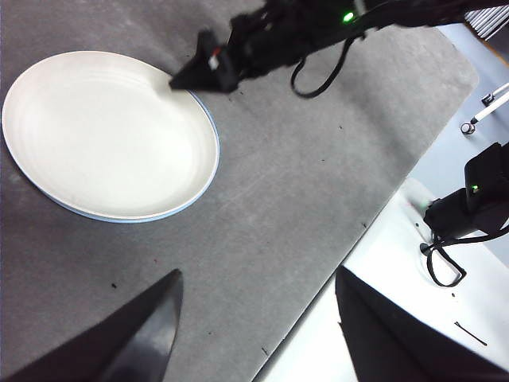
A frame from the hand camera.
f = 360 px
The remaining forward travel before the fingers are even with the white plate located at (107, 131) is 0.28 m.
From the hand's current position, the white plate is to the left.
